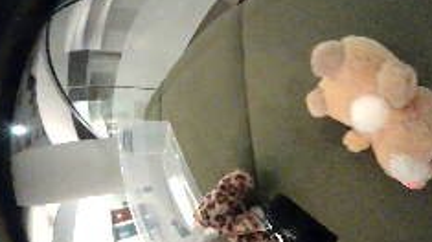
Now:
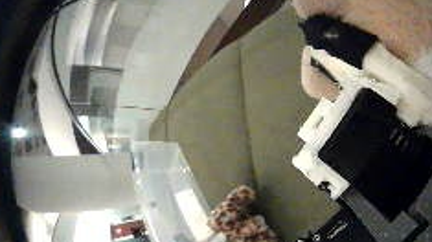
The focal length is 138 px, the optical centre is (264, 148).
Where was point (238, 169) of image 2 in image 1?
[235, 151]
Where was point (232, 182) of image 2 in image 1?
[228, 165]
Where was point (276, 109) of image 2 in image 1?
[283, 77]
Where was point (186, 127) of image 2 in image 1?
[180, 105]
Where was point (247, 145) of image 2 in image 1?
[245, 122]
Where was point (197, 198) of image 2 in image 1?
[190, 184]
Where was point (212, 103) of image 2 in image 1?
[207, 76]
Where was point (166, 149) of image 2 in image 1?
[158, 129]
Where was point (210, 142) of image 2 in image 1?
[204, 120]
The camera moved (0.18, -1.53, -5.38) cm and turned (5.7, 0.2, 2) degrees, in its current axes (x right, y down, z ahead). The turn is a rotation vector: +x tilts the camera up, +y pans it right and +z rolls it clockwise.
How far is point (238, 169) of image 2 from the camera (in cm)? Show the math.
Same point in image 1: (235, 151)
Lens distortion: small
With the camera's turn undone = (235, 151) rotated by (-5.7, -0.2, -2) degrees = (235, 166)
Disparity in x = 235 − 238 = -3 px, too small to triangulate
Depth ≈ 33.3 cm
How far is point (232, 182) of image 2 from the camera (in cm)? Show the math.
Same point in image 1: (228, 165)
Lens distortion: small
With the camera's turn undone = (228, 165) rotated by (-5.7, -0.2, -2) degrees = (228, 180)
Disparity in x = 228 − 232 = -4 px, too small to triangulate
Depth ≈ 34.4 cm
